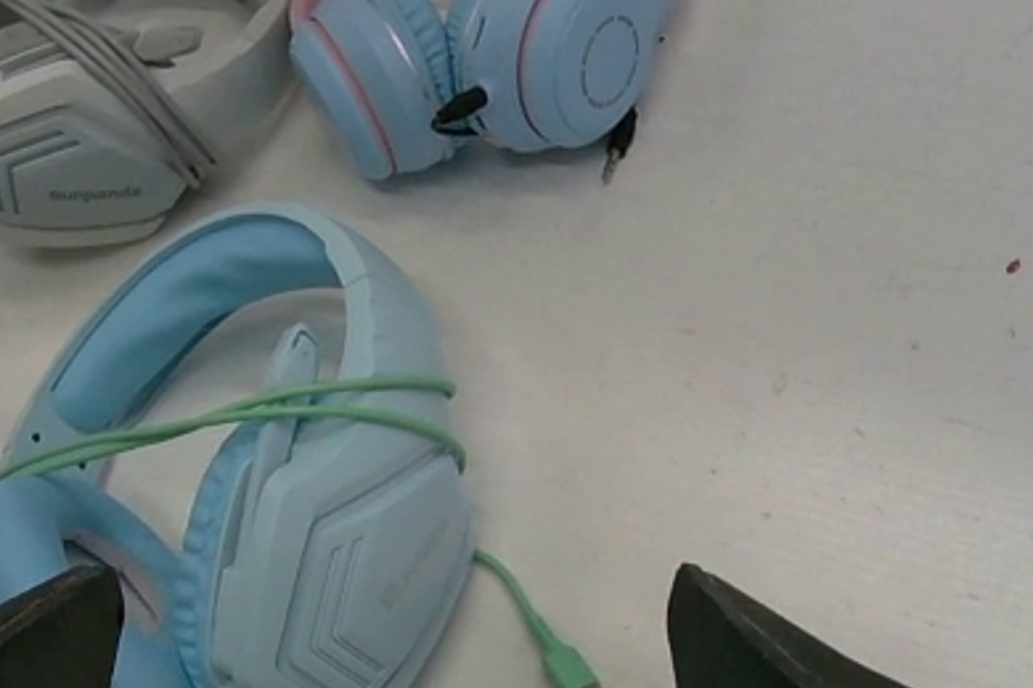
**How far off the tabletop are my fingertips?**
Approximately 0.204 m

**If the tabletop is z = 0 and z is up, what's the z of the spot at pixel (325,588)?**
Approximately 0.075 m

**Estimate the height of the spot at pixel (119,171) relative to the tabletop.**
Approximately 0.050 m

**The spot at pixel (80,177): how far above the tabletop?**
Approximately 0.057 m

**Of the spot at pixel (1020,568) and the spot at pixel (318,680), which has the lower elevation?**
The spot at pixel (1020,568)

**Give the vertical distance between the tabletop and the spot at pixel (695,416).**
Approximately 0.000 m

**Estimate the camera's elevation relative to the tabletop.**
Approximately 0.339 m

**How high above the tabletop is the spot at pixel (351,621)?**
Approximately 0.065 m

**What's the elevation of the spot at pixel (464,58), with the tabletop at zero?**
Approximately 0.065 m

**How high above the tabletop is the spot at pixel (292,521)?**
Approximately 0.089 m

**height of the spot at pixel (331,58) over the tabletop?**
Approximately 0.072 m

